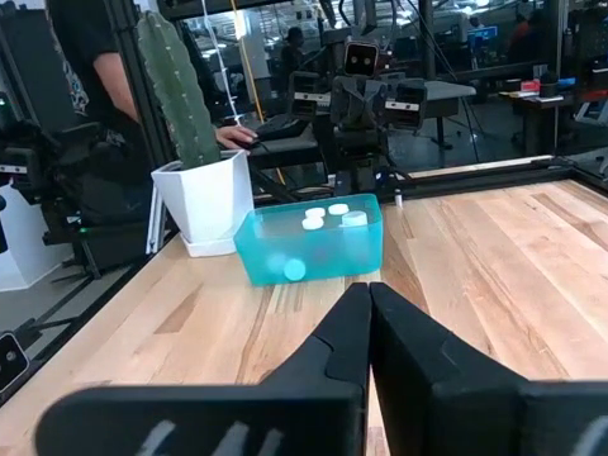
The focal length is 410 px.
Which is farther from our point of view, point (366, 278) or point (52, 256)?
point (52, 256)

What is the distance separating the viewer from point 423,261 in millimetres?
503

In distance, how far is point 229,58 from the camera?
11.852 feet

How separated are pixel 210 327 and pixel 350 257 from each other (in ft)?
0.582

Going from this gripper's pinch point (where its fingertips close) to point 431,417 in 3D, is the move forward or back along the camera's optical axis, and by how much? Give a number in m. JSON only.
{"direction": "back", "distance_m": 0.052}

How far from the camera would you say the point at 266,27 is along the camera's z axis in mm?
3522

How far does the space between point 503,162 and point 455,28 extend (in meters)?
2.966

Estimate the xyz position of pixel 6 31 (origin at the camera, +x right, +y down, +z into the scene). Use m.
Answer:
(-1.867, -1.243, 2.706)

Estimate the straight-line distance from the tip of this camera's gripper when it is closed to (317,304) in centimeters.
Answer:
35.5

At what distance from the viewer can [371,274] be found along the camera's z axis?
1.639ft

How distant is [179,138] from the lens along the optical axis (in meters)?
0.609

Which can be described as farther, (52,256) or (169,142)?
(52,256)

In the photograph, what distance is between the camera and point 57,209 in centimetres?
82.3

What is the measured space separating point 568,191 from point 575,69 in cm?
183.0

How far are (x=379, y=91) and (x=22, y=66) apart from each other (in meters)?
3.046

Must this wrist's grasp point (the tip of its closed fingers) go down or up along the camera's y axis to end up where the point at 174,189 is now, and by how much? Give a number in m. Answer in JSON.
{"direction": "up", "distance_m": 0.074}

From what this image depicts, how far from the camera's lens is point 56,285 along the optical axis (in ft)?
9.389

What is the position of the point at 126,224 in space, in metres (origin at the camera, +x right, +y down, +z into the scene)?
(-0.352, -0.007, 0.841)

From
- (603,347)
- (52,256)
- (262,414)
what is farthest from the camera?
(52,256)

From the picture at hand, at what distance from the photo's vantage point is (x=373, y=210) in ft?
1.753

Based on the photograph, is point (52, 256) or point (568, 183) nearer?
point (568, 183)

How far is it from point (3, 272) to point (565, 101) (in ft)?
11.965

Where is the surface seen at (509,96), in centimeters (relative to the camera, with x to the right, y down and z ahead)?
(126.3, -80.5, 241.7)

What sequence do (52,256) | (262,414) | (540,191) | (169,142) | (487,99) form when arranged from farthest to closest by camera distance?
(487,99)
(52,256)
(169,142)
(540,191)
(262,414)

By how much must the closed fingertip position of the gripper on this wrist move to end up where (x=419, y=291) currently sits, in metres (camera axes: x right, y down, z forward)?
(0.109, 0.052, 0.335)

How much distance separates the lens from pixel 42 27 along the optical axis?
108.29 inches

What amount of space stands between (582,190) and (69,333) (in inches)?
29.61
